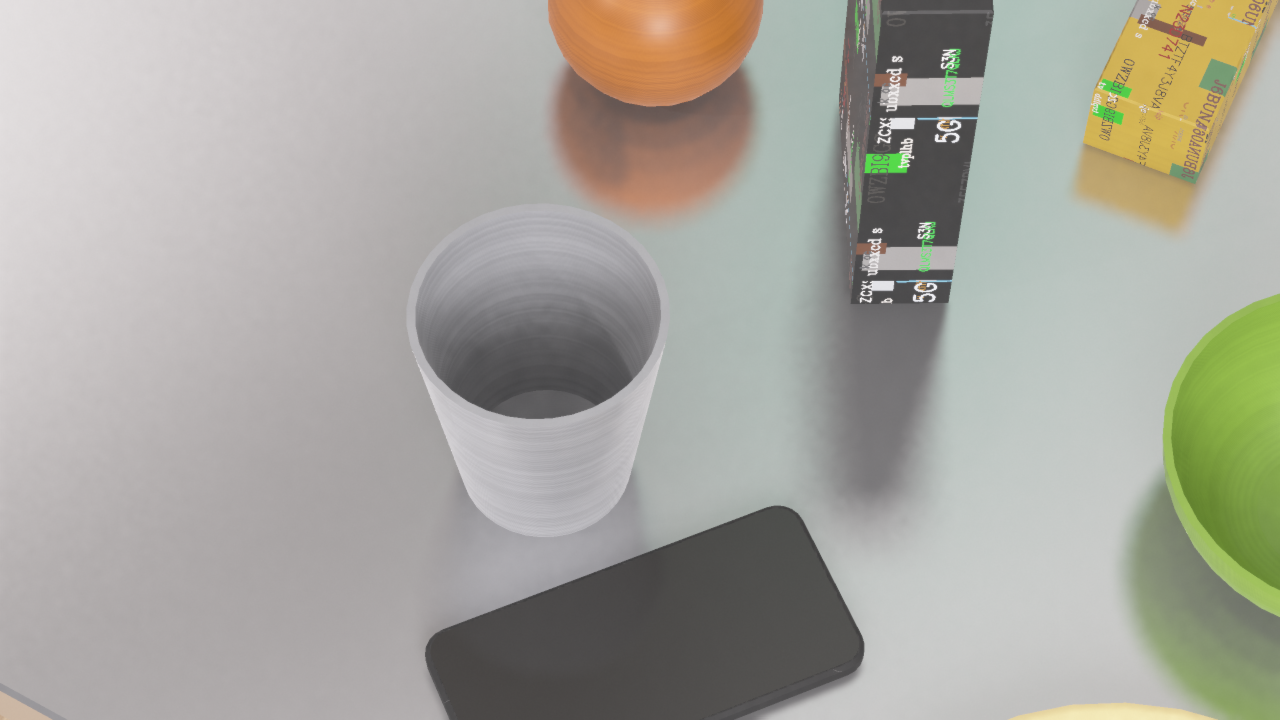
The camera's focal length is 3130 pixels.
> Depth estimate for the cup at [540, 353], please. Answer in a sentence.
I'd say 114.5 cm.
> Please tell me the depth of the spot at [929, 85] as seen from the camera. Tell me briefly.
Roughly 106.6 cm from the viewpoint.
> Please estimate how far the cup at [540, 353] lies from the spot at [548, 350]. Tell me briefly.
Just about 0.3 cm.
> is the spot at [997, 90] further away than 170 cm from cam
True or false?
false
